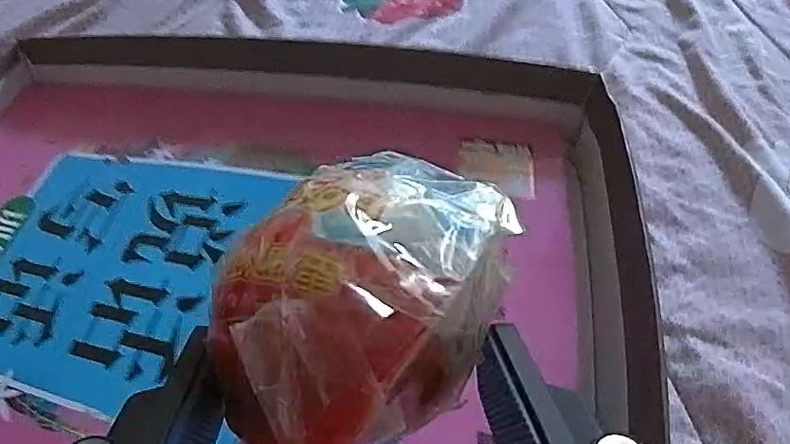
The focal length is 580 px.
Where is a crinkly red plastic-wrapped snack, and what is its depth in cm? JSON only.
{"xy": [354, 332], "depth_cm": 8.2}
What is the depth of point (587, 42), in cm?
30.0
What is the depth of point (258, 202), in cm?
22.2
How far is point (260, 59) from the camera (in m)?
0.263
